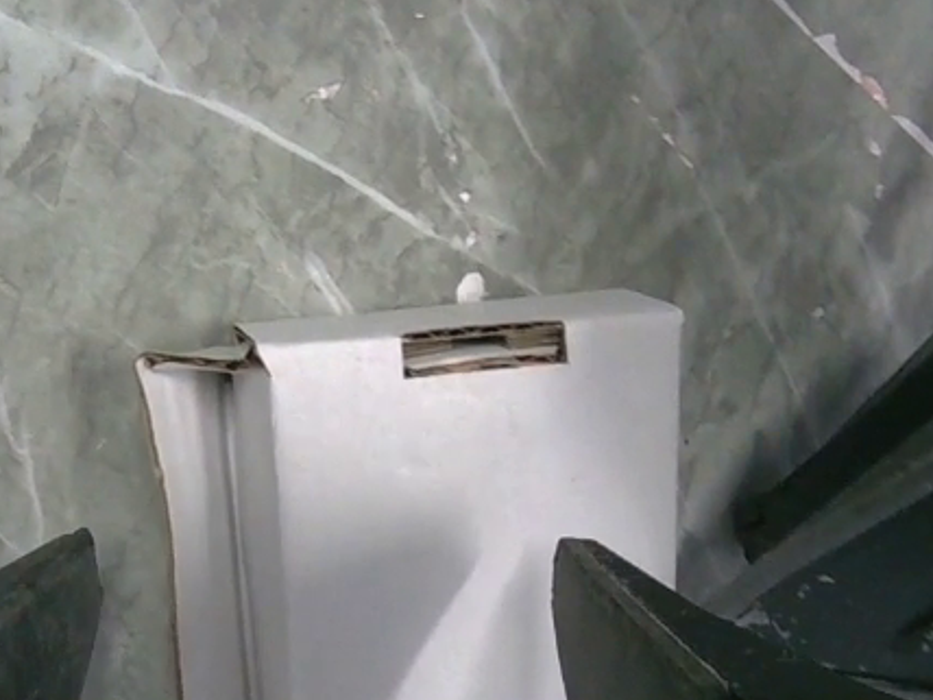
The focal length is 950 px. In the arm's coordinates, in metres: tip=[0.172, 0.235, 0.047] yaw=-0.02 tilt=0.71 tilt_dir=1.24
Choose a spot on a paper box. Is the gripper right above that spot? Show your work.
Paper box: at (400, 443)
Going straight down, the gripper lands at: (309, 539)
Gap right in the picture: about 0.016 m
Gap up in the picture: about 0.016 m
Picture right, in the arm's axes = (cos(yaw), sin(yaw)) = (cos(-0.02), sin(-0.02)) = (1.000, -0.020)
Picture up, in the arm's axes = (-sin(yaw), cos(yaw)) = (0.020, 1.000)
Move = gap right * picture right + gap up * picture up = 0.016 * (1.000, -0.020) + 0.016 * (0.020, 1.000) = (0.016, 0.016) m
Goal = tip + move = (0.172, 0.235) + (0.016, 0.016) = (0.188, 0.251) m
Length of the move = sqrt(0.016^2 + 0.016^2) = 0.023 m
Lined up (within 0.02 m)? 0.023 >= 0.02, so no
